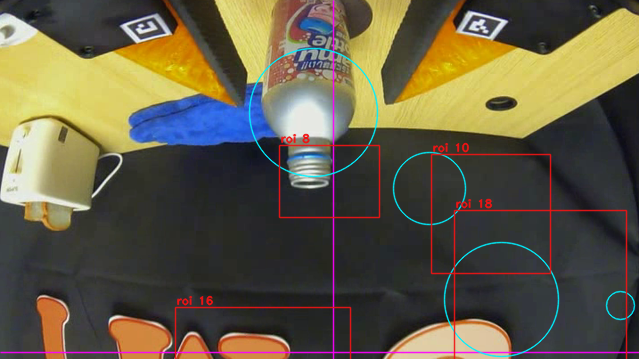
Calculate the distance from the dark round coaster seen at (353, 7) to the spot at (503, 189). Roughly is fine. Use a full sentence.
The real-world distance between the dark round coaster seen at (353, 7) and the spot at (503, 189) is approximately 42 cm.

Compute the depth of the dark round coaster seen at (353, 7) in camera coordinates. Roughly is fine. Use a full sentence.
The distance from the camera to the dark round coaster seen at (353, 7) is 21 cm.

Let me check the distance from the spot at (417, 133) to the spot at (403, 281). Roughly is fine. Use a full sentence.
The 3D distance between the spot at (417, 133) and the spot at (403, 281) comes to 28 cm.

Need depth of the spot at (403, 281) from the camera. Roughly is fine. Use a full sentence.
Measured from the camera, the spot at (403, 281) is 38 cm away.

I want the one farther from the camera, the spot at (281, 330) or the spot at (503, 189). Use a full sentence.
Measured from the camera, the farther of the spot at (281, 330) and the spot at (503, 189) is the spot at (503, 189).

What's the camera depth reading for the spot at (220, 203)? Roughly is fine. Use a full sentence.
The distance between the lens and the spot at (220, 203) is 45 cm.

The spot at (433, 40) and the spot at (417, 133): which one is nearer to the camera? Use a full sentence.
In the comparison between the spot at (433, 40) and the spot at (417, 133), the closer to the camera is the spot at (433, 40).

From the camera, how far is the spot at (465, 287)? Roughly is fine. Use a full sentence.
The spot at (465, 287) lies at roughly 38 cm from the camera.

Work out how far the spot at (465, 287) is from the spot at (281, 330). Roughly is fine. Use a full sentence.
A string stretched from the spot at (465, 287) to the spot at (281, 330) would measure 30 cm.

